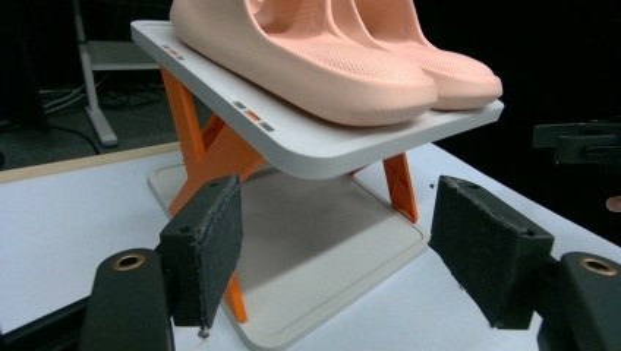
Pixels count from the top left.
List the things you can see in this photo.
I can see a pair of peach slides, a small grey and orange rack, a white tabletop, black gripper jaws, and some cables and a pale stand in the background.
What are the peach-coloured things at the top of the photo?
They are a pair of slip-on sandals or slides.
Estimate the camera's range to point (44, 246).
~272 mm.
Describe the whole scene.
A pair of peach slides sits on the upper shelf of a small rack with pale grey shelves and orange supports. The rack stands on a white tabletop, with two black gripper jaws in front of it. The background is mostly dark, with some cables and part of a stand on the floor at the left.
depth of the orange leg at (213, 157)
~210 mm.
Say whether point (422, 116) sits closer to the lens than point (103, 89) does. Reply YES or NO.
YES.
